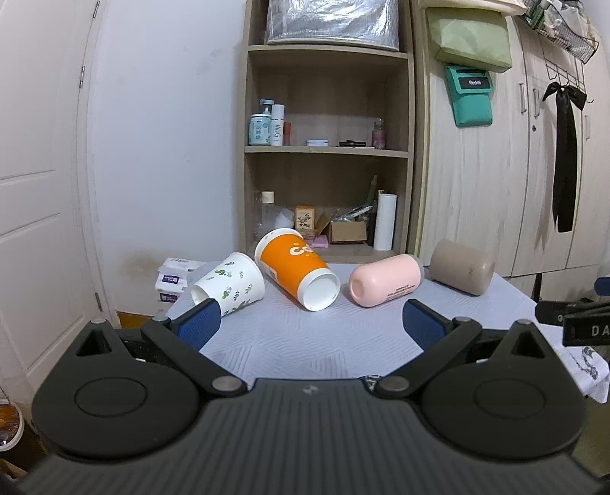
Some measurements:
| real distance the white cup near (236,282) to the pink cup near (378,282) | 0.187 m. |
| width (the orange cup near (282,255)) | 0.068 m. |
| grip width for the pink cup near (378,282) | 0.059 m. |
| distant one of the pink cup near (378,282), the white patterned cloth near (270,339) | The pink cup. |
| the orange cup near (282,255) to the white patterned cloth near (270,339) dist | 0.136 m. |
